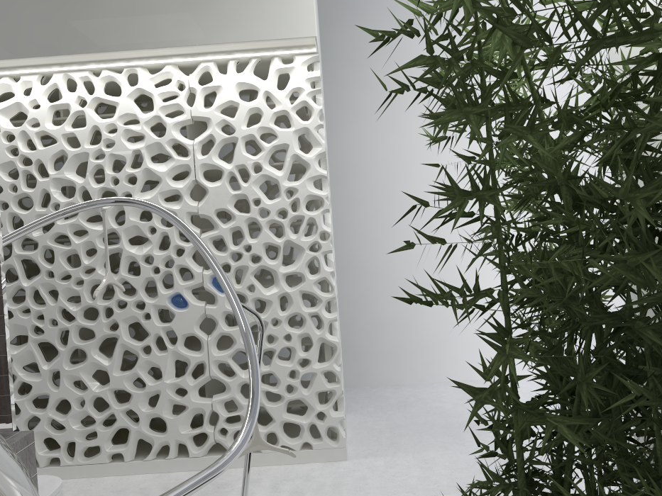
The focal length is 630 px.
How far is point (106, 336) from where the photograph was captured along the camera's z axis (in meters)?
4.86

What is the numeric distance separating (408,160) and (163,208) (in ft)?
12.0

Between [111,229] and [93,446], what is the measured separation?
1847mm

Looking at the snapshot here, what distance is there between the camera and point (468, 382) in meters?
6.91

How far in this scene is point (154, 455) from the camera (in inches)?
192

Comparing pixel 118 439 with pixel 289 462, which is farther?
pixel 118 439

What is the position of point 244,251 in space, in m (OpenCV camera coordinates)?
(-0.66, 0.02, 4.82)

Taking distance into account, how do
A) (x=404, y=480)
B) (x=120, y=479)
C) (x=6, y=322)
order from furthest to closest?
(x=120, y=479) → (x=404, y=480) → (x=6, y=322)

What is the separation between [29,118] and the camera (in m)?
4.80

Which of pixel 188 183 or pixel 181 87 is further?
pixel 181 87

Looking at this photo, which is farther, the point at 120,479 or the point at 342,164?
the point at 342,164

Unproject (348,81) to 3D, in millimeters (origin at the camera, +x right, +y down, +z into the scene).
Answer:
(190, -1868, 7007)

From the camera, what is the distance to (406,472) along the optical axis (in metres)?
4.50

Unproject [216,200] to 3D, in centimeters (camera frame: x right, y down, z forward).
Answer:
(-87, -36, 479)

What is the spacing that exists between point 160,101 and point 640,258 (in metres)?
3.99

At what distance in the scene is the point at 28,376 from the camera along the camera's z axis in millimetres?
4866

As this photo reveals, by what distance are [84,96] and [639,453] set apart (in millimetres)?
4446

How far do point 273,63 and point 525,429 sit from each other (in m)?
3.52

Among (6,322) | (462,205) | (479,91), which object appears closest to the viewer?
(462,205)

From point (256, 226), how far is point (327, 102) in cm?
254

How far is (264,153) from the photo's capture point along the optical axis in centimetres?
477

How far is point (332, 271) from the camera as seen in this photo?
4.79 m

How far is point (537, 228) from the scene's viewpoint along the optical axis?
3477 mm
